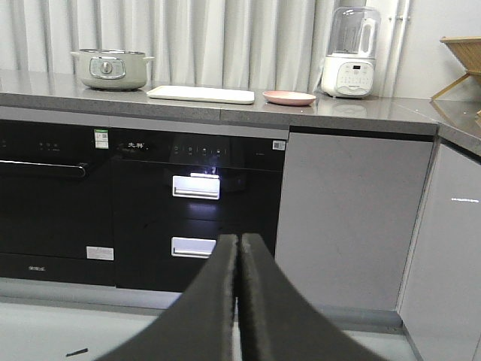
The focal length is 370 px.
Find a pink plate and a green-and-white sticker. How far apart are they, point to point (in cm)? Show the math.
Pink plate: at (273, 94), depth ≈ 144.4 cm
Green-and-white sticker: at (101, 134), depth ≈ 124.0 cm
Difference across the image ≈ 61.4 cm
Depth difference = 144.4 − 124.0 = 20.4 cm
Distance = √(difference across the image² + depth difference²) = √(61.4² + 20.4²) = 64.7 cm
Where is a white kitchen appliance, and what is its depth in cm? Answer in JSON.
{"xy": [348, 74], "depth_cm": 154.2}
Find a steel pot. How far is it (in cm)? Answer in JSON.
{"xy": [104, 69], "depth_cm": 131.3}
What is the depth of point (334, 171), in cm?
123.9
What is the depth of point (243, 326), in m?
0.098
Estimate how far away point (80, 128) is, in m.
1.236
